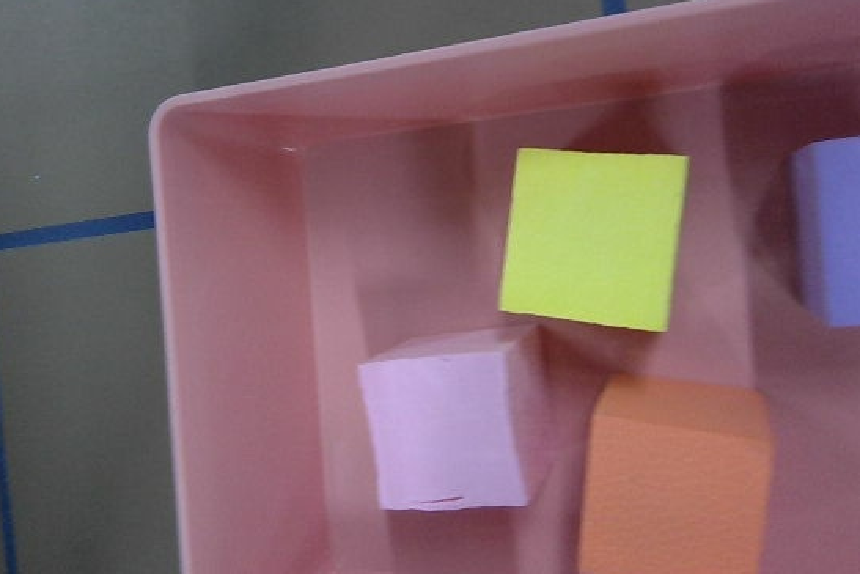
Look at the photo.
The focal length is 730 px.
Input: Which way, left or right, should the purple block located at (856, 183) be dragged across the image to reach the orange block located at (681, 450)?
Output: Left.
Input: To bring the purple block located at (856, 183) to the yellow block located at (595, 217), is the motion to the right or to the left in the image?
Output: Left.
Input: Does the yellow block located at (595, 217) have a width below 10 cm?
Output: Yes.
